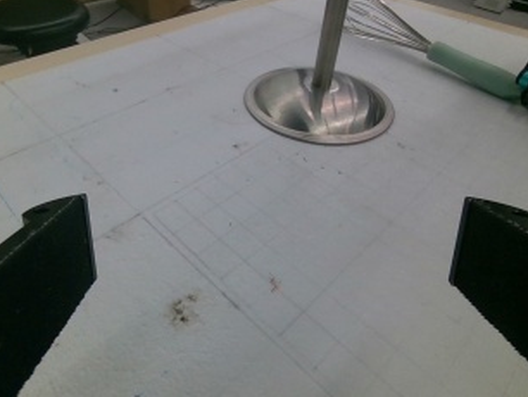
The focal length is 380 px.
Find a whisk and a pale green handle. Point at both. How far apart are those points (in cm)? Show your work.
Whisk: at (375, 23), depth: about 53.7 cm
Pale green handle: at (489, 78), depth: about 39.3 cm
Offset in the image plane: about 13.9 cm
Depth offset = 53.7 - 39.3 = 14.4 cm
Straight-line distance = sqrt(offset in the image plane^2 + depth offset^2) = sqrt(13.9^2 + 14.4^2) = 20.0 cm
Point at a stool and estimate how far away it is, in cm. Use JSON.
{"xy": [35, 21], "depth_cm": 105.1}
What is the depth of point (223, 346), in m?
0.196
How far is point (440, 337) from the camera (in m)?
0.203
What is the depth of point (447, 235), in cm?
25.7
